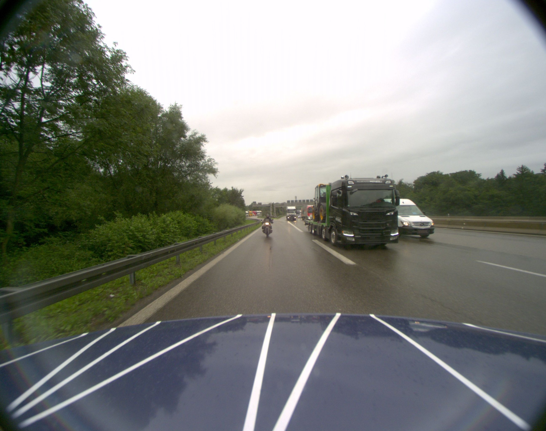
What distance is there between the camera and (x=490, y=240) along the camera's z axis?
11256mm

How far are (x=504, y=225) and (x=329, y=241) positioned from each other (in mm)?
16203

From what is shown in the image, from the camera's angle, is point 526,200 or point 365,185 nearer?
point 365,185

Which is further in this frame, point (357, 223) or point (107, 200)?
point (107, 200)

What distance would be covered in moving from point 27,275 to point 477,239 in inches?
828

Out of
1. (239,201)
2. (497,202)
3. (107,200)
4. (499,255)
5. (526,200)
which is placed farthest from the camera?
(497,202)

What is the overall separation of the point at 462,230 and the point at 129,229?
27732 mm

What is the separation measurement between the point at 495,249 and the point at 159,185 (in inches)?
934

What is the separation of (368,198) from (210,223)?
19683mm

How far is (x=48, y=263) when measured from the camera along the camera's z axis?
726 centimetres

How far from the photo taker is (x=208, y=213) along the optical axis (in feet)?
81.4

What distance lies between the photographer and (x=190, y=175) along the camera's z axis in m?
22.1

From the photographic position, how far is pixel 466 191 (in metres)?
79.4

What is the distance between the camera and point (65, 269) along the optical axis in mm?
7633

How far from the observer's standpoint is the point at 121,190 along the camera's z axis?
1764 cm

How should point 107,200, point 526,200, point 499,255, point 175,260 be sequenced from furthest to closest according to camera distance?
point 526,200
point 107,200
point 499,255
point 175,260

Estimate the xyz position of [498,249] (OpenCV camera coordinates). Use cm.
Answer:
(988, 140, 846)

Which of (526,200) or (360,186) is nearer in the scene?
(360,186)

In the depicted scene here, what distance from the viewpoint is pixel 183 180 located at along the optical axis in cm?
2105

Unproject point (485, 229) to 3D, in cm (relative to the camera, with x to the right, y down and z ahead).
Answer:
(1817, 97, 1647)

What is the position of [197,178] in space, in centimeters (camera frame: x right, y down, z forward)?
(-815, -412, 2034)

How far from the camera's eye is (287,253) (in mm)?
8502

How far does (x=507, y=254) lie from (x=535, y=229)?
11.0 m
